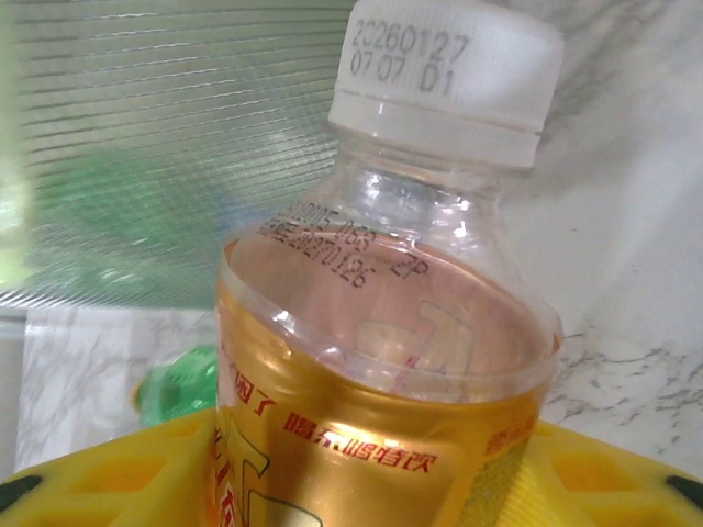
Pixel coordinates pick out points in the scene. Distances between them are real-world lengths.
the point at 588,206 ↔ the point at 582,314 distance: 42 millimeters
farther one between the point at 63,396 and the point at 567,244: the point at 63,396
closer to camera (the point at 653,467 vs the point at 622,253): the point at 653,467
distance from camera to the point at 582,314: 162 millimeters
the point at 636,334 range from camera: 150 millimeters
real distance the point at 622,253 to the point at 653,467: 111 millimeters
